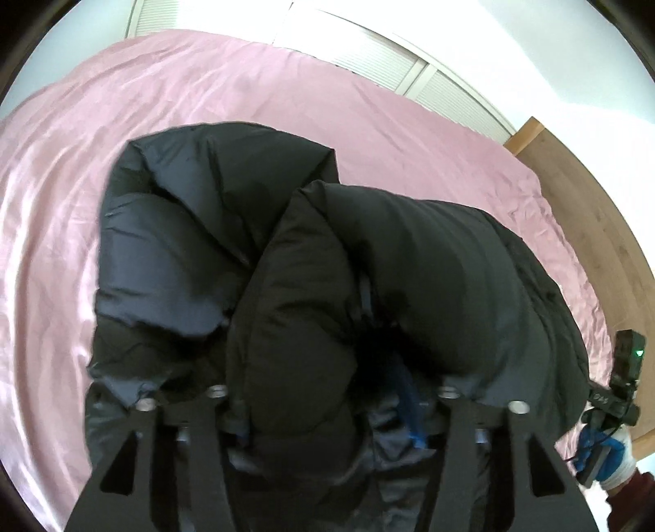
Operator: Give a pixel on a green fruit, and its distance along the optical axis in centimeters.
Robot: not in view
Operator: Give me the direct distance from the surface at x=317, y=285 to the surface at x=424, y=156.
Robot: 57.1cm
Operator: depth of the pink sheet @ x=198, y=85
Robot: 30.6cm
Operator: Between the surface at x=383, y=323 and the black puffer jacket @ x=328, y=266, how far is it?
Robot: 3.0cm
Operator: how far past the surface at x=202, y=406 is the surface at x=407, y=148, depth-wise
Robot: 44.4cm
